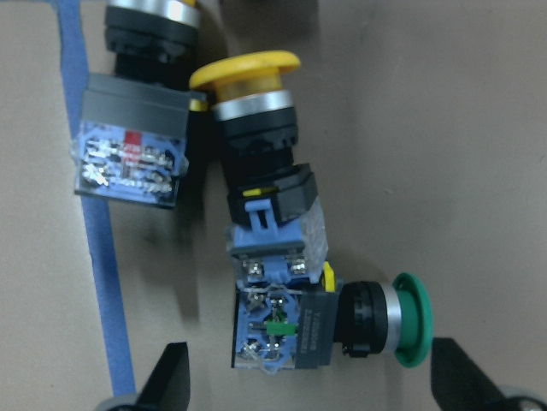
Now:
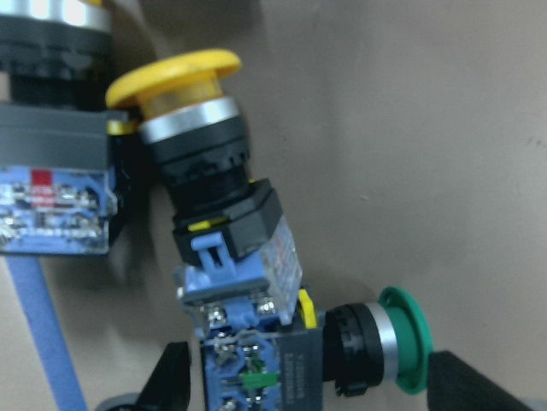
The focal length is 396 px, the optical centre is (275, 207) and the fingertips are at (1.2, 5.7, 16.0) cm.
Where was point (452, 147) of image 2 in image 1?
[470, 156]
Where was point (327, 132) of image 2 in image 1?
[362, 131]
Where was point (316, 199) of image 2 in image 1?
[347, 187]
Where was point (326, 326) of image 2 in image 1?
[342, 295]
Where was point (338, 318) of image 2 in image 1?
[353, 289]
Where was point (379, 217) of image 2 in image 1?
[400, 210]
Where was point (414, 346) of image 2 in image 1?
[416, 325]
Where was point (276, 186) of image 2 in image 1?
[314, 171]
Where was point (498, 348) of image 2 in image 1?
[495, 344]
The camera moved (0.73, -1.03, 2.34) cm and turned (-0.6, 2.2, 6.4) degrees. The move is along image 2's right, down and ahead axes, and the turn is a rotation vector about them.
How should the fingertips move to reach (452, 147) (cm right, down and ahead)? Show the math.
In image 1: (470, 156)
Lens distortion: small
Without the rotation = (470, 156) rotated by (0.6, -2.2, -6.4) degrees = (445, 132)
Shift in y = 132 − 147 = -15 px
Pixels from centre = 132 − 207 = -75 px
Depth = (focal length × move down − pixels from centre × move ahead) / shift = (396 × (-1.03) − (-75) × 2.34) / (-15) = (-407.88 − (-175.5)) / (-15) = -232.38 / (-15) = 15.5 cm
Right of the camera = (x − centre x) × depth / focal length = (452 − 275) × 15.5 / 396 = 6.9 cm
Down from the camera = (y − centre y) × depth / focal length = (147 − 207) × 15.5 / 396 = -2.3 cm
Offset = (right, down, depth) − fingertips = (6.9, -2.3, 15.5) − (1.2, 5.7, 16.0) = (5.7, -8.0, -0.5) cm
Between the fingers? no
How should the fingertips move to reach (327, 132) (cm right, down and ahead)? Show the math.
In image 1: (362, 131)
Lens distortion: small
Without the rotation = (362, 131) rotated by (0.6, -2.2, -6.4) degrees = (337, 119)
Shift in y = 119 − 132 = -13 px
Pixels from centre = 119 − 207 = -88 px
Depth = (focal length × move down − pixels from centre × move ahead) / shift = (396 × (-1.03) − (-88) × 2.34) / (-13) = (-407.88 − (-205.92)) / (-13) = -201.96 / (-13) = 15.5 cm
Right of the camera = (x − centre x) × depth / focal length = (327 − 275) × 15.5 / 396 = 2.0 cm
Down from the camera = (y − centre y) × depth / focal length = (132 − 207) × 15.5 / 396 = -2.9 cm
Offset = (right, down, depth) − fingertips = (2.0, -2.9, 15.5) − (1.2, 5.7, 16.0) = (0.8, -8.6, -0.5) cm
Between the fingers? no
